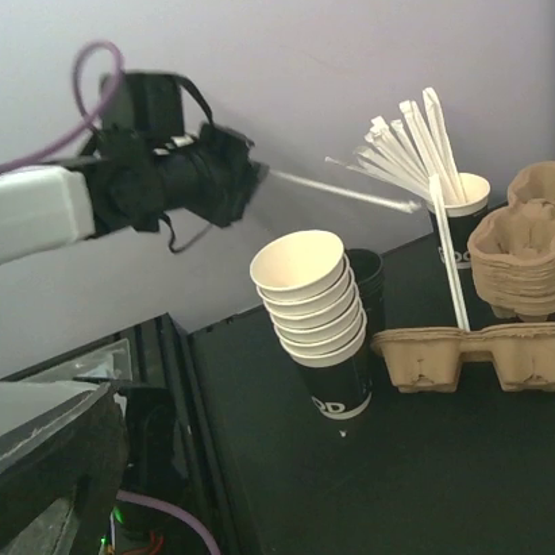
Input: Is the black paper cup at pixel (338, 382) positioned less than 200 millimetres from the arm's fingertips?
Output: No
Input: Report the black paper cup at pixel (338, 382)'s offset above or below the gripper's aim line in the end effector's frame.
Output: 292 millimetres down
